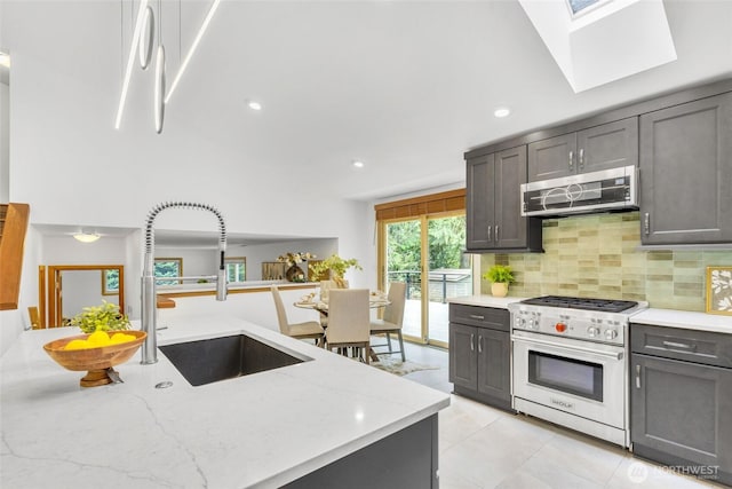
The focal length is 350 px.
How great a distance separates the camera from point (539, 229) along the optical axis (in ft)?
10.3

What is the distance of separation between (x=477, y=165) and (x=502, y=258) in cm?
98

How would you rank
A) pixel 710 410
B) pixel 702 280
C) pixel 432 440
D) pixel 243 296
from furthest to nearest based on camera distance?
pixel 243 296 → pixel 702 280 → pixel 710 410 → pixel 432 440

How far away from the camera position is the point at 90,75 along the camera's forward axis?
3.28 m

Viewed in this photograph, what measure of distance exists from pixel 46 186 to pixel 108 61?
1.28 metres

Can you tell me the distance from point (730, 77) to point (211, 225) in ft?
15.2

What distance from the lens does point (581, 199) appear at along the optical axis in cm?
256

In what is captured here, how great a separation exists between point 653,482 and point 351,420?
7.11ft

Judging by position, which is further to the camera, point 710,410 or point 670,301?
point 670,301

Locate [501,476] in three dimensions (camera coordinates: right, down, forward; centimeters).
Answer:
(78, 134, 200)

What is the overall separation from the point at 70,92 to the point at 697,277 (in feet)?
17.8

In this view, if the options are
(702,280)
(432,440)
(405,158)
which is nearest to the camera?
(432,440)

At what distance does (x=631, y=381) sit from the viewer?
2.19 meters

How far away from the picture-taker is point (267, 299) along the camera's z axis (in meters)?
4.89

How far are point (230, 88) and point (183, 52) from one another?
46 centimetres

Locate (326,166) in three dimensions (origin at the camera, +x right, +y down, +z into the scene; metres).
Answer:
(-0.52, -1.02, 4.59)

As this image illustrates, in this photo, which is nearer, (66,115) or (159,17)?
(159,17)

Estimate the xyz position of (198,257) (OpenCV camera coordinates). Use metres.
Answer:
(-4.45, 0.33, 9.24)

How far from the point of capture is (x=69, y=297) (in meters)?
5.20

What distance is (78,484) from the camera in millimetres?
613

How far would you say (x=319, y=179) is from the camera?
4988 millimetres

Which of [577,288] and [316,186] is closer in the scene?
[577,288]

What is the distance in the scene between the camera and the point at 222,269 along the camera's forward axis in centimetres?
157
